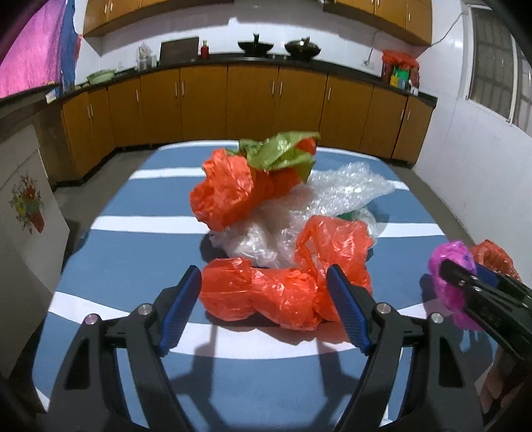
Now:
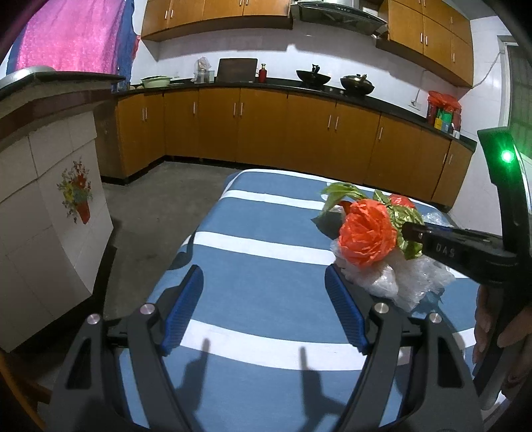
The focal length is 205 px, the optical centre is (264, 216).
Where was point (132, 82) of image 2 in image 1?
[77, 82]
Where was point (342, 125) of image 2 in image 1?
[287, 90]
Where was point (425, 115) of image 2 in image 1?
[379, 74]
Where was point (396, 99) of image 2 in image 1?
[346, 60]
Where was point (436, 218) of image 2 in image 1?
[360, 168]
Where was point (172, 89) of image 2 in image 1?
[114, 81]
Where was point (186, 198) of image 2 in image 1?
hidden
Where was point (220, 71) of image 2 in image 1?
[163, 54]
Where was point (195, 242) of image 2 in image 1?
[92, 227]
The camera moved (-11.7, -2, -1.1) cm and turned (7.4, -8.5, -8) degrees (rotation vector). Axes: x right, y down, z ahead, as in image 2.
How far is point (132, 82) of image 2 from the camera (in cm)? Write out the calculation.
Match in image 1: (77, 82)
Lens distortion: too large to triangulate
Depth ≈ 154.3 cm
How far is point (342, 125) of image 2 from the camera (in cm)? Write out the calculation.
Match in image 1: (287, 90)
Lens distortion: too large to triangulate
Depth ≈ 139.7 cm
